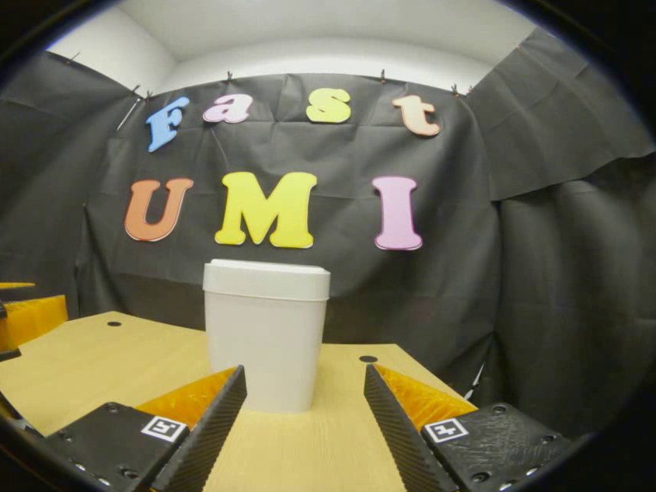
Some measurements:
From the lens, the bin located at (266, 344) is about 14 inches away.
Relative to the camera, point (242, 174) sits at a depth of 34 inches.
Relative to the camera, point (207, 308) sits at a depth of 14 inches.
